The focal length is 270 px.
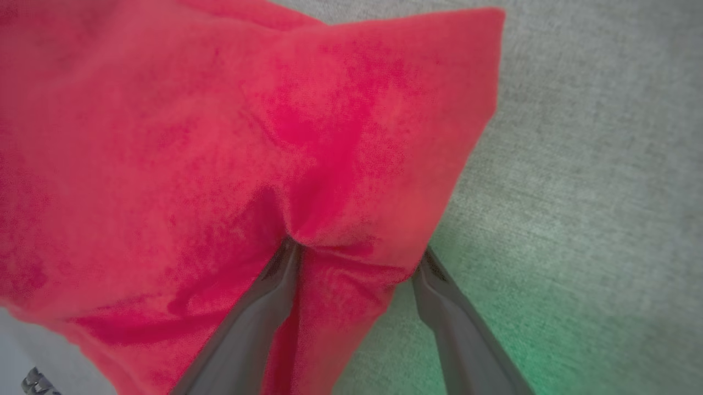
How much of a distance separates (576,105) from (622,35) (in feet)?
0.103

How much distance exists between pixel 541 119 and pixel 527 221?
1.35 inches

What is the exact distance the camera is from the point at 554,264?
8.7 centimetres

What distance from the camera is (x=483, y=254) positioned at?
95mm

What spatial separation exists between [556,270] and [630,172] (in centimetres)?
3.8

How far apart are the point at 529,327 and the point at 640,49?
101mm

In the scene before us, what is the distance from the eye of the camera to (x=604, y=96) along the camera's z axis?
0.085m

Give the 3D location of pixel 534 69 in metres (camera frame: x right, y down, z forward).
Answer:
(0.062, -0.043, 0.090)

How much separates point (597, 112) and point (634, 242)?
0.138 feet

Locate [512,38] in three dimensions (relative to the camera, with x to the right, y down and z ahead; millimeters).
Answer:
(56, -56, 93)

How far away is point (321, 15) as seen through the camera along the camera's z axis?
11.1 cm

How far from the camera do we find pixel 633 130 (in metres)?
0.082

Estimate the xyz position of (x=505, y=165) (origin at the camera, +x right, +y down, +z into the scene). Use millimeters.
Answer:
(52, -11, 90)

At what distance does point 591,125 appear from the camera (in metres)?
0.084

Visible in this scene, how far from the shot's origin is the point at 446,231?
0.321 feet

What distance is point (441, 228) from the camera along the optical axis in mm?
98

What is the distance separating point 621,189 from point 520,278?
0.041 metres

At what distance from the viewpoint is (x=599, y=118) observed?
84mm
